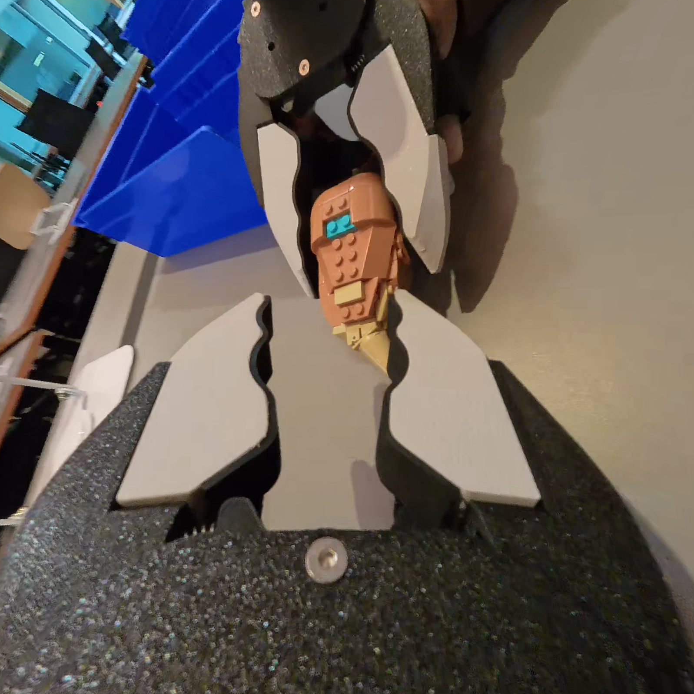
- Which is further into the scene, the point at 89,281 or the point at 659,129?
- the point at 89,281
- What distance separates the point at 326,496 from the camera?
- 192 millimeters
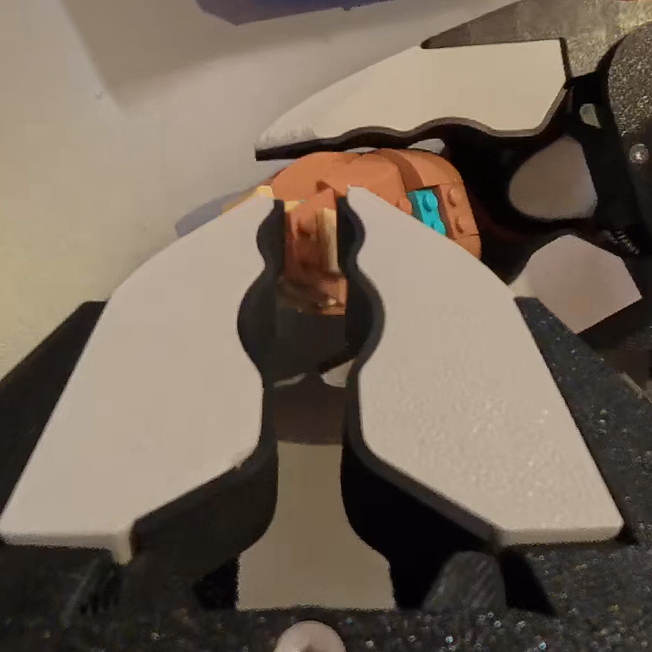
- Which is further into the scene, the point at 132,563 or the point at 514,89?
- the point at 514,89
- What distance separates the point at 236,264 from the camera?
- 102 millimeters
